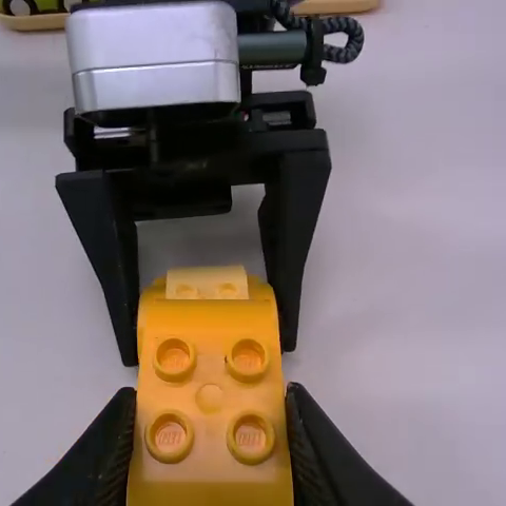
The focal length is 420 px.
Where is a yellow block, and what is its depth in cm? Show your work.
Location: (211, 430)
Opposite edges: (138, 385), (284, 385)
Span in the image = 284 - 138 = 146 px
Physical span: about 3.2 cm
Distance from the camera = focal length * physical span / span in the image = 420 * 3.2 / 146 = 9.2 cm
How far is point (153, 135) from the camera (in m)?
0.151
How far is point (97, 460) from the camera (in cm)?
6.3
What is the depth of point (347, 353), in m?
0.184
